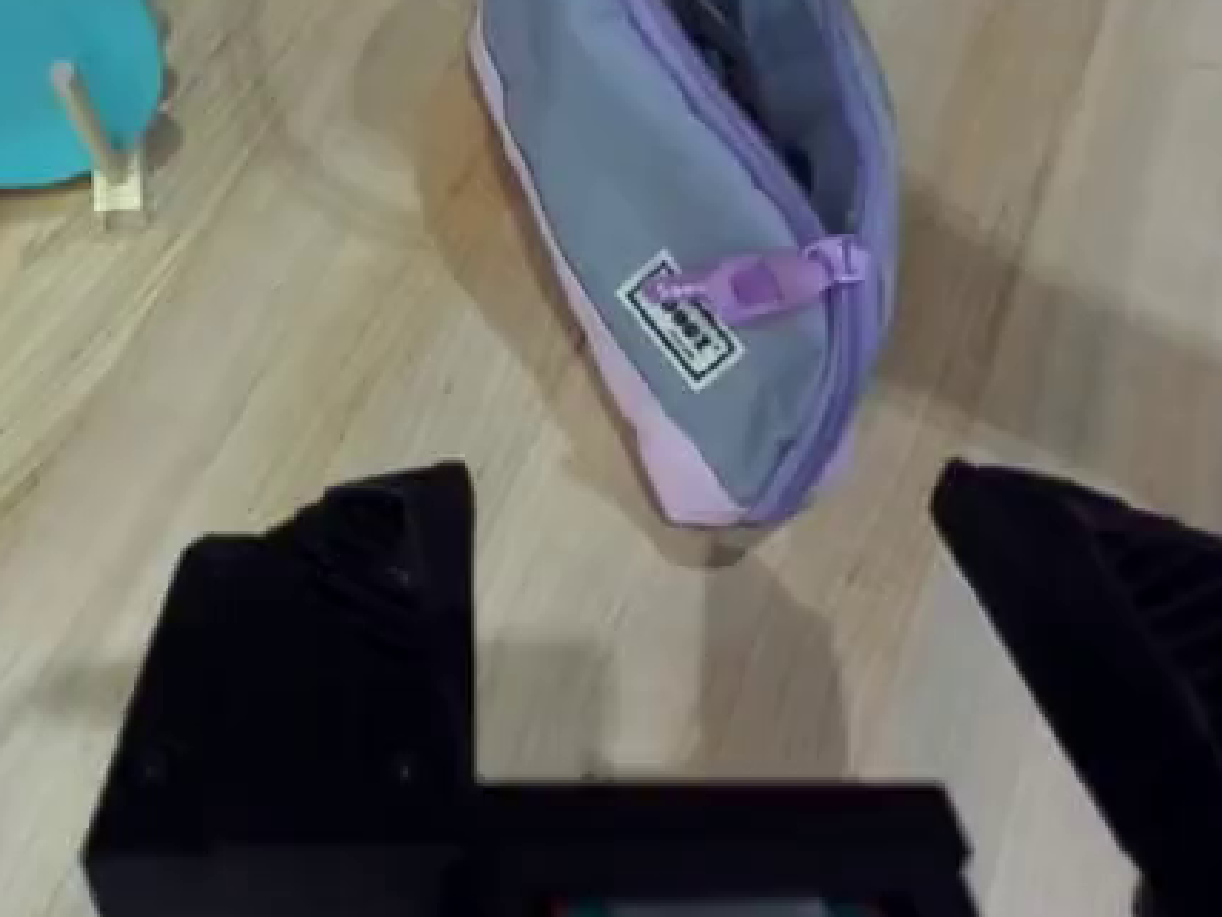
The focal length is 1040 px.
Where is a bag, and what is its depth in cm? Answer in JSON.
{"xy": [669, 49], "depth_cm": 28.3}
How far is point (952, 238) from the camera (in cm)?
38.9
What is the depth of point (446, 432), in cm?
34.8
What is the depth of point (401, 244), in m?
0.370
